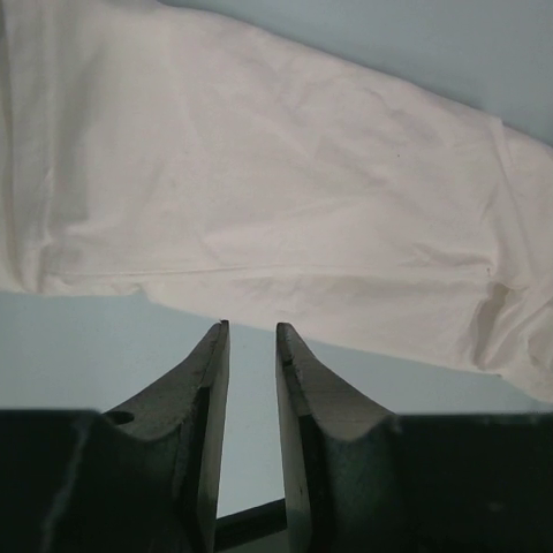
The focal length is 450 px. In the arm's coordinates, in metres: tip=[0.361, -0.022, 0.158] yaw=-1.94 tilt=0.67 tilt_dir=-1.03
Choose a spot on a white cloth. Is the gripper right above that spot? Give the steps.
White cloth: at (187, 156)
Going straight down, the gripper lands at: (158, 241)
Error right in the picture ~ 0.020 m
Error up in the picture ~ 0.046 m
Picture right, in the arm's axes = (cos(yaw), sin(yaw)) = (cos(-1.94), sin(-1.94)) = (-0.361, -0.933)
Picture up, in the arm's axes = (-sin(yaw), cos(yaw)) = (0.933, -0.361)
Move = error right * picture right + error up * picture up = 0.020 * (-0.361, -0.933) + 0.046 * (0.933, -0.361) = (0.036, -0.035) m
New position = tip + move = (0.361, -0.022) + (0.036, -0.035) = (0.397, -0.057) m
Distance to move = sqrt(0.036**2 + (-0.035)**2) = 0.050 m
Lined up (within 0.02 m)? 0.050 >= 0.02, so no
